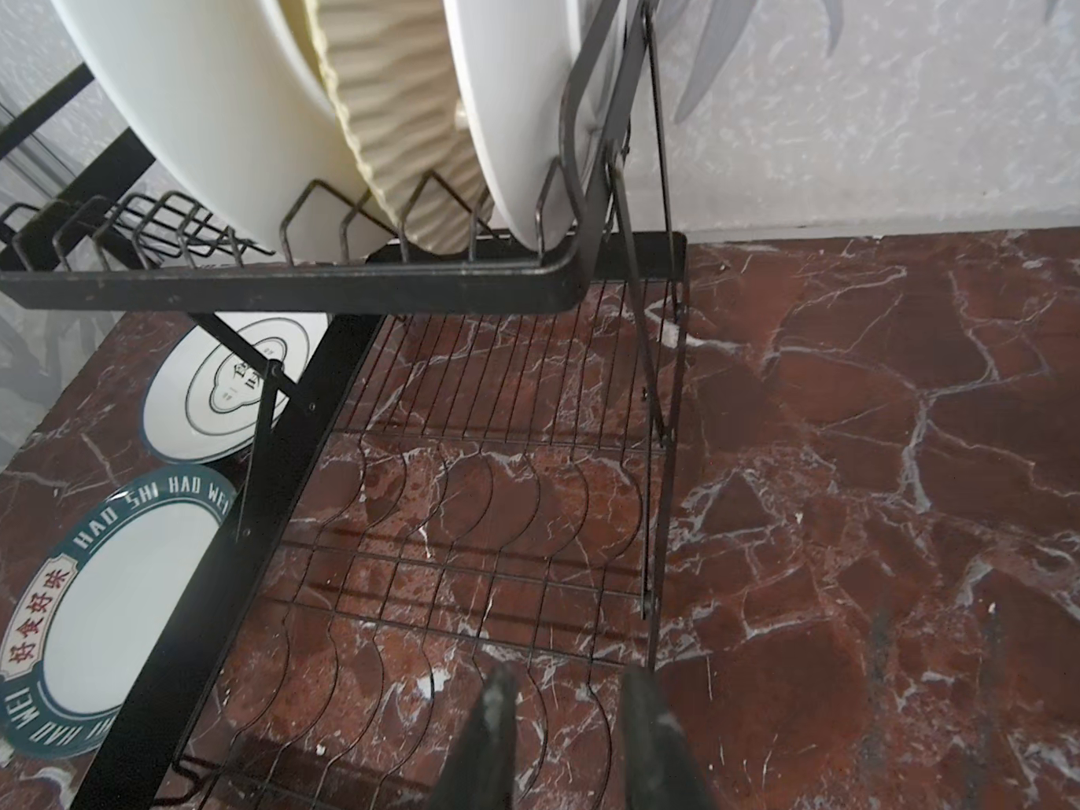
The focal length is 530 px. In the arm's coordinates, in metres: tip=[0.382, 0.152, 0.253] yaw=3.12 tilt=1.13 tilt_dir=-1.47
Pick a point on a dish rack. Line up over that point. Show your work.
Dish rack: at (436, 546)
Where the gripper would land: (678, 779)
Offset right in the picture ≈ -0.159 m
Offset up in the picture ≈ 0.131 m
Picture right, in the arm's axes = (cos(yaw), sin(yaw)) = (cos(3.12), sin(3.12)) = (-1.000, 0.022)
Picture up, in the arm's axes = (-sin(yaw), cos(yaw)) = (-0.022, -1.000)
Move = offset right * picture right + offset up * picture up = -0.159 * (-1.000, 0.022) + 0.131 * (-0.022, -1.000) = (0.156, -0.134) m
New position = tip + move = (0.382, 0.152) + (0.156, -0.134) = (0.538, 0.018) m
Distance to move = sqrt(0.156^2 + (-0.134)^2) = 0.206 m
Lined up before the move (within 0.02 m)? 0.206 >= 0.02, so no
